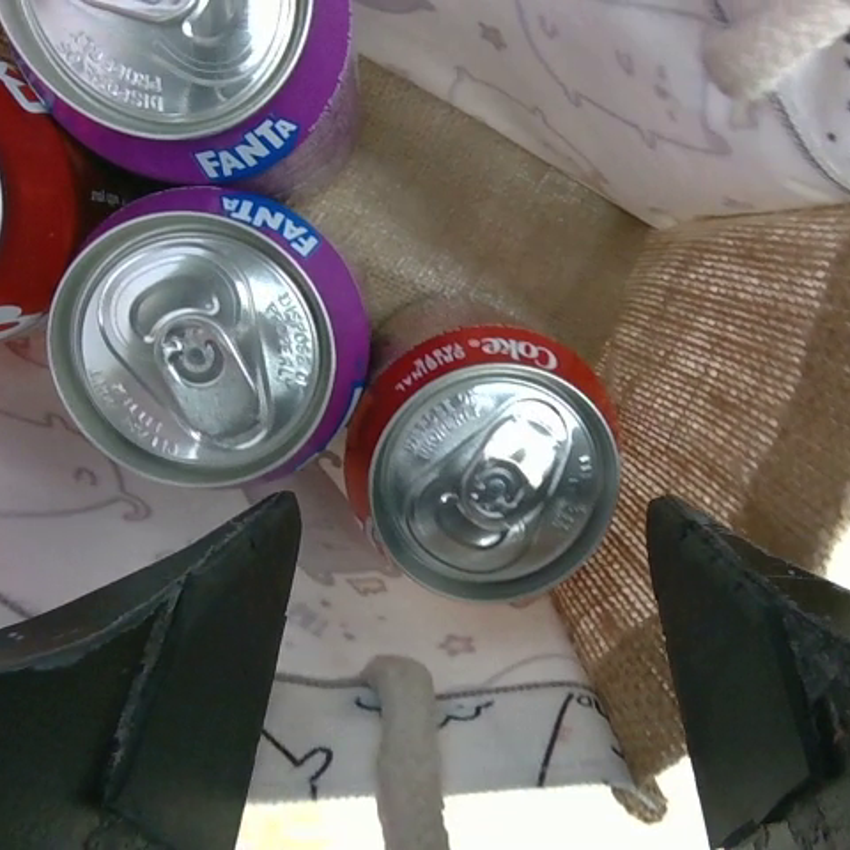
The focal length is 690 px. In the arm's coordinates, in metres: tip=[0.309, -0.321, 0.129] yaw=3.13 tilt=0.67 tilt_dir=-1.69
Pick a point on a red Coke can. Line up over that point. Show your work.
Red Coke can: at (482, 475)
Spot straight below the gripper: (473, 514)
Offset right in the image ≈ 0.002 m
Offset up in the image ≈ 0.009 m
Image right, in the arm's axes = (cos(yaw), sin(yaw)) = (cos(3.13), sin(3.13)) = (-1.000, 0.012)
Image up, in the arm's axes = (-sin(yaw), cos(yaw)) = (-0.012, -1.000)
Move = offset right × image right + offset up × image up = 0.002 × (-1.000, 0.012) + 0.009 × (-0.012, -1.000) = (-0.002, -0.009) m
New position = tip + move = (0.309, -0.321) + (-0.002, -0.009) = (0.307, -0.330) m
Distance to move = √((-0.002)² + (-0.009)²) = 0.009 m
Lined up already (within 0.02 m)? 0.009 < 0.02, so yes
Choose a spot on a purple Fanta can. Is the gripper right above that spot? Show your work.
Purple Fanta can: at (204, 339)
Spot straight below the gripper: (473, 514)
Offset right in the image ≈ -0.052 m
Offset up in the image ≈ 0.038 m
Image right, in the arm's axes = (cos(yaw), sin(yaw)) = (cos(3.13), sin(3.13)) = (-1.000, 0.012)
Image up, in the arm's axes = (-sin(yaw), cos(yaw)) = (-0.012, -1.000)
Move = offset right × image right + offset up × image up = -0.052 × (-1.000, 0.012) + 0.038 × (-0.012, -1.000) = (0.052, -0.039) m
New position = tip + move = (0.309, -0.321) + (0.052, -0.039) = (0.361, -0.360) m
Distance to move = √(0.052² + (-0.039)²) = 0.065 m
Lined up (within 0.02 m)? 0.065 ≥ 0.02, so no
